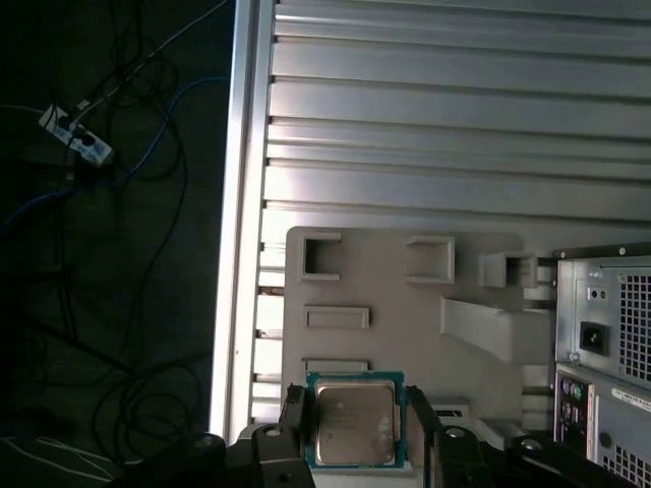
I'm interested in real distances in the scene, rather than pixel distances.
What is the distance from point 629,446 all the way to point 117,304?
1255 mm

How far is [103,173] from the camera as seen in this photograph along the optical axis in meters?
1.23

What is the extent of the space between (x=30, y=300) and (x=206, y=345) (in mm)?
553

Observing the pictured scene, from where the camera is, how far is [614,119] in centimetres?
38.3

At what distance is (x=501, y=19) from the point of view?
38.7cm

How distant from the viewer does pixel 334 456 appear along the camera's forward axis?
149 mm

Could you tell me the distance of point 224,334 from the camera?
36.5cm

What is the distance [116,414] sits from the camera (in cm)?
119.7

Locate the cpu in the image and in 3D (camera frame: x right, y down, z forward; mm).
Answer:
(354, 420), at (11, 64, 149)

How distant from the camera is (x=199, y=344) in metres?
1.21

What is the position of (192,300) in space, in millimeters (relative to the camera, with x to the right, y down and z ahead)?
(-400, 154, 1212)

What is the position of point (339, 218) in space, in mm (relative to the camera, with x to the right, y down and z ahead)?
(13, -29, 374)

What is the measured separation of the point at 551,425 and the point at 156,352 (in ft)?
3.65

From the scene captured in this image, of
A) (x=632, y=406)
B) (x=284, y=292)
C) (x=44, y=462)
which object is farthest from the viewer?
(x=44, y=462)

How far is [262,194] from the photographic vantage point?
376mm

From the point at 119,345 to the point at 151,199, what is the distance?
17.71 inches

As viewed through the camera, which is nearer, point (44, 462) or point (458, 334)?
point (458, 334)

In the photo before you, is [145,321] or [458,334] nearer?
[458,334]
